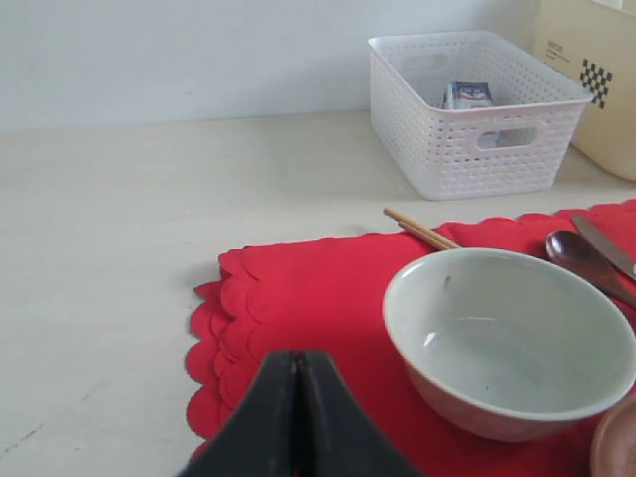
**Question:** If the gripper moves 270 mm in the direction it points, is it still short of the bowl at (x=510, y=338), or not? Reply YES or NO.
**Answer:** NO

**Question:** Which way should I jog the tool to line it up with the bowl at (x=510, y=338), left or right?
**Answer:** Right, no doubt.

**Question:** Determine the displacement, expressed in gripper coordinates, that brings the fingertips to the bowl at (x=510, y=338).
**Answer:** Move the gripper 135 mm to the right, 107 mm down and 207 mm forward.

